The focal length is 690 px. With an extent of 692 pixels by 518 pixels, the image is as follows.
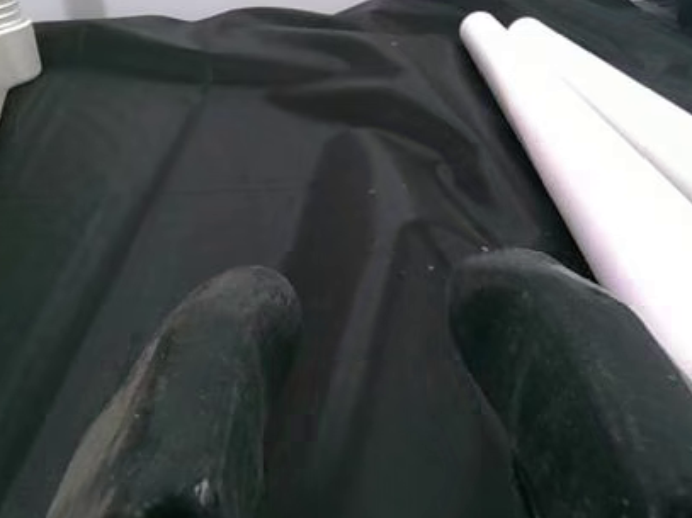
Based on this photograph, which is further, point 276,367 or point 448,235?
point 448,235

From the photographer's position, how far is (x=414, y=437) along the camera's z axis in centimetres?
15.1

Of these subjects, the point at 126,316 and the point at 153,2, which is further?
the point at 153,2

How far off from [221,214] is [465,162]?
92 mm

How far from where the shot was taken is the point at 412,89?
1.041 ft

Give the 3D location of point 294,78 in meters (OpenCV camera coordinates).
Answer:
(-0.025, -0.088, 0.329)

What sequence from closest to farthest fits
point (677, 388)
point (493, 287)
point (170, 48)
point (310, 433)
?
point (677, 388), point (493, 287), point (310, 433), point (170, 48)

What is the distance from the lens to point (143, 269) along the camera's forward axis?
0.684 feet

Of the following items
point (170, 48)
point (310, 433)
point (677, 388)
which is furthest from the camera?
point (170, 48)

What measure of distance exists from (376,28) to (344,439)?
33.1 centimetres

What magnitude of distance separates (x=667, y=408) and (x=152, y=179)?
0.223 meters

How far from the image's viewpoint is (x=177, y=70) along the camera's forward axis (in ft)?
1.152

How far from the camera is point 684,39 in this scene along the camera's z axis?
0.375 meters

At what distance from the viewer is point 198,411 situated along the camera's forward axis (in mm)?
64

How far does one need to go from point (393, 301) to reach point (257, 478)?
4.76 inches

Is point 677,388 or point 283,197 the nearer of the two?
point 677,388

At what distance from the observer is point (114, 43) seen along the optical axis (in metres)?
0.392

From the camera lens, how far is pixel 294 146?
27.6 centimetres

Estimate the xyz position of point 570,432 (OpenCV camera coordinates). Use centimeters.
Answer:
(2.2, 1.7, 6.9)

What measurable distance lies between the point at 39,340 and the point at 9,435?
0.105 ft

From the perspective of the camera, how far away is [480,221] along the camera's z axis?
0.740 feet

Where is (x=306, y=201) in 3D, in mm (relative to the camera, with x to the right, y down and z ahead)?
(-14, -20, 238)

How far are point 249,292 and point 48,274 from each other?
0.471 ft
